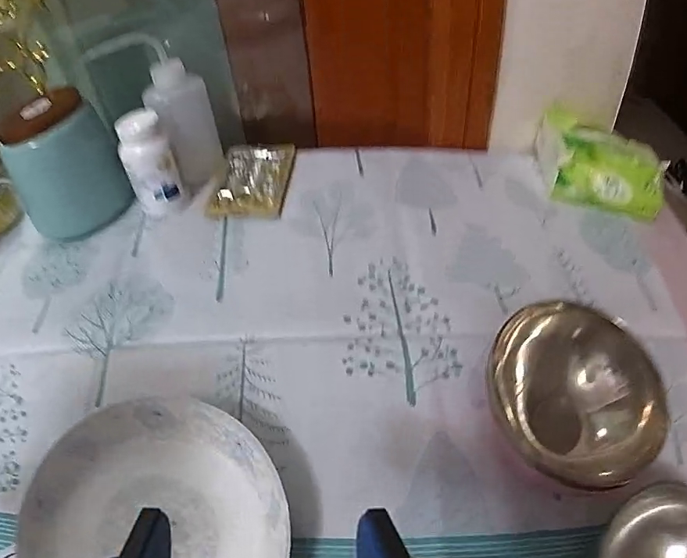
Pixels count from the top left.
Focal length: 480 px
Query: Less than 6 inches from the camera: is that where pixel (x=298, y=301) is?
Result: no
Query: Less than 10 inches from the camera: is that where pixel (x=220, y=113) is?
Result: no
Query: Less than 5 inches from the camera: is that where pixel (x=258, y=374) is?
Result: no
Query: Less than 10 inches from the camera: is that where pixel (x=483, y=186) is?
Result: no
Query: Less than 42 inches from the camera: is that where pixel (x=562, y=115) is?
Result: yes
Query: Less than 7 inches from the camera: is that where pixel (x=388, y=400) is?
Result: no
